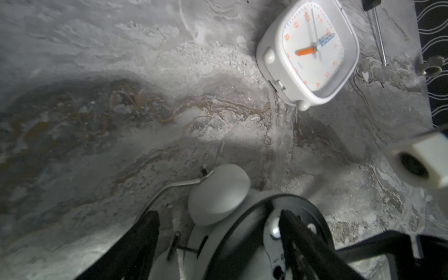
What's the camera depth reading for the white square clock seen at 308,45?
Around 15.6cm
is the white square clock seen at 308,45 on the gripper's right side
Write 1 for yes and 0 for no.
1
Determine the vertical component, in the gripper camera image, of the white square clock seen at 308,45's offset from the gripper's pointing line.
9.1cm up
